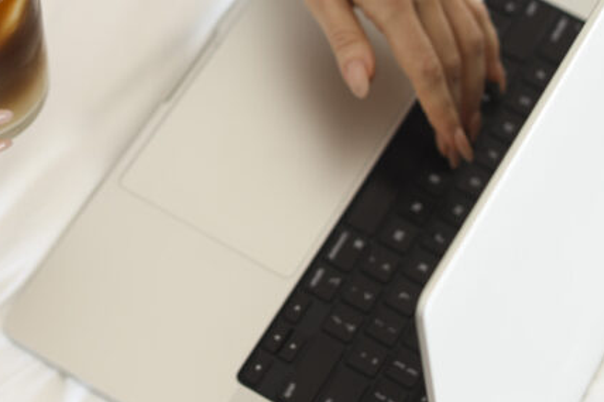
Measured point to point, the laptop keyboard located at (394, 261) and the trackpad located at (268, 133) are 9.5 cm apart.
The laptop keyboard is at a depth of 101.4 cm.
Between the point at (562, 19) and the point at (256, 325), the distance is 23.9 cm.
The point at (10, 368) lies at roughly 101.0 cm from the camera.
The straight-line distance between the point at (10, 368) and the point at (146, 174) is 12.0 cm.
From the lens, the trackpad is about 106.0 cm away.
The estimated depth of the point at (146, 174) from the camera is 105.4 cm.
The point at (256, 325) lies at roughly 100.3 cm from the camera.
